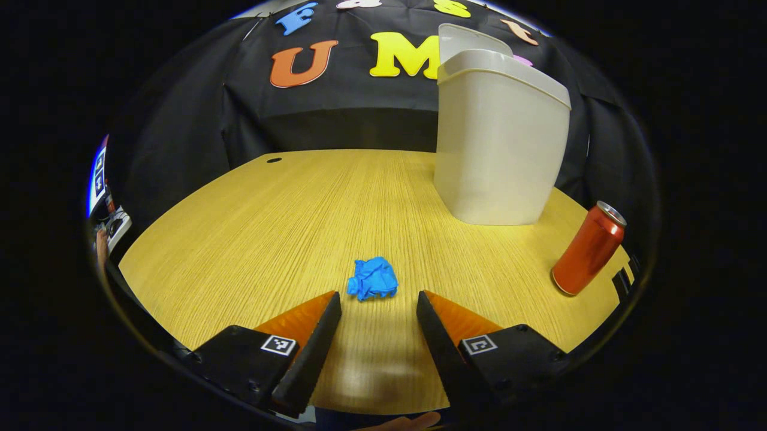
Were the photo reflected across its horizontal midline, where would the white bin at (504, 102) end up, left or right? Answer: right
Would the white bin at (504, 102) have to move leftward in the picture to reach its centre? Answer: yes
